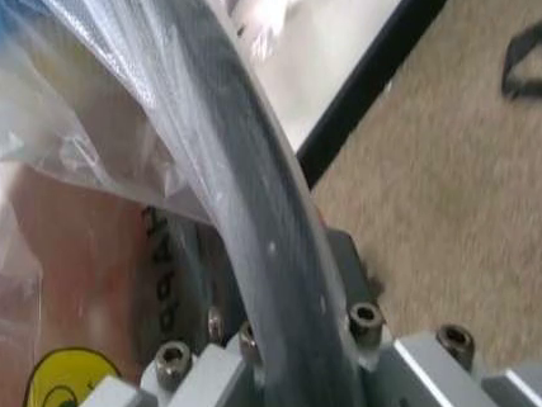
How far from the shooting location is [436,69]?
1.636 ft

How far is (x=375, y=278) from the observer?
479mm

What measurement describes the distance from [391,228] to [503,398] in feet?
1.366

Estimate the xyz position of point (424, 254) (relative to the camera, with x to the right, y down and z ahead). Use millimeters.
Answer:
(159, 40, 447)

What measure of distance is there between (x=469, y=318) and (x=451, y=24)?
256mm

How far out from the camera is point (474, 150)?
17.41 inches

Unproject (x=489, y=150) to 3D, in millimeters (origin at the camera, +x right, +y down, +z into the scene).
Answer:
(216, -39, 432)

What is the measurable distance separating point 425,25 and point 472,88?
0.302ft

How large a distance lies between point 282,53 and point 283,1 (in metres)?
0.093

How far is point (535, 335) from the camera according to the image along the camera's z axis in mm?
360

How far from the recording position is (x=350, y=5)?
48.1cm

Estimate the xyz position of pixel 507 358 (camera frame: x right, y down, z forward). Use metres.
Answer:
(0.201, 0.100, 0.369)

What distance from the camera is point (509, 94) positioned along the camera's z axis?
1.416 feet

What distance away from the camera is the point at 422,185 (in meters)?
0.472

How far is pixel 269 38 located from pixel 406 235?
0.715 feet

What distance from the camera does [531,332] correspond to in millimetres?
362

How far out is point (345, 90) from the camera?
530 mm
